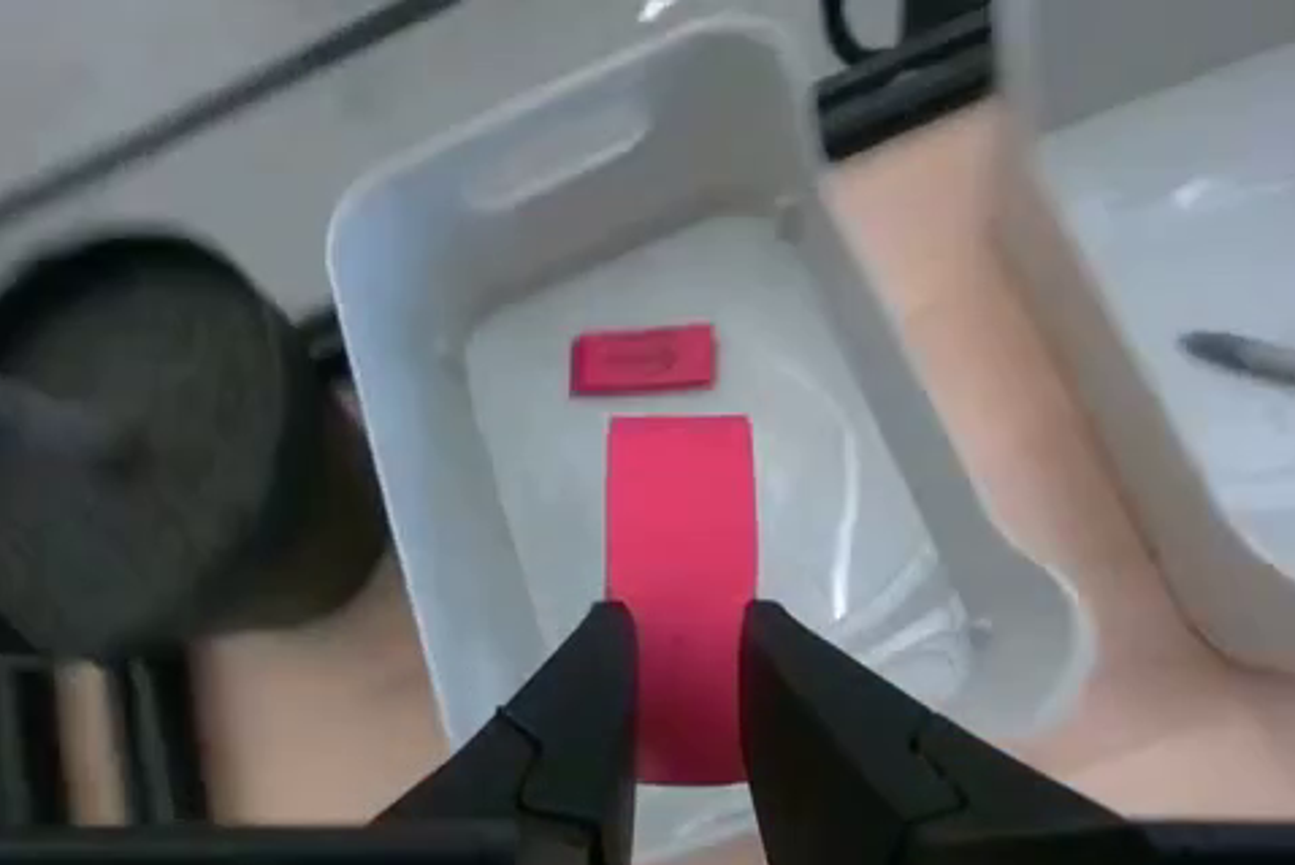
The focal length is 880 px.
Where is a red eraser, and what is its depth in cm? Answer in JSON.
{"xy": [681, 546], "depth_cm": 10.9}
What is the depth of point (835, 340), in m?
0.283
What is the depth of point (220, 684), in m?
0.306
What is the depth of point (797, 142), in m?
0.241
